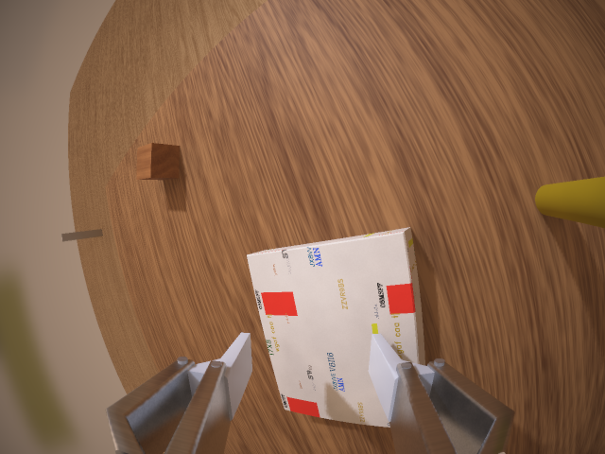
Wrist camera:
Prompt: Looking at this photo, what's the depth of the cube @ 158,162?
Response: approx. 23.9 cm

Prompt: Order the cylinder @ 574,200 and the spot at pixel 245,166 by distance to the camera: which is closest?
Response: the cylinder @ 574,200

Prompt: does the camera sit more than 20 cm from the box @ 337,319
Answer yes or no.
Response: no

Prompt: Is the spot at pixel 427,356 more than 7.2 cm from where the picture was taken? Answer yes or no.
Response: yes

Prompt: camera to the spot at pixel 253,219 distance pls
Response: approx. 21.5 cm

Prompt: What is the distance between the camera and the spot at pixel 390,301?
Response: approx. 14.0 cm

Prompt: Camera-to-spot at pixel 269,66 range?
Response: approx. 19.3 cm

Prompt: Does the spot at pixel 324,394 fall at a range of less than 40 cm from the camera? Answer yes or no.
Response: yes

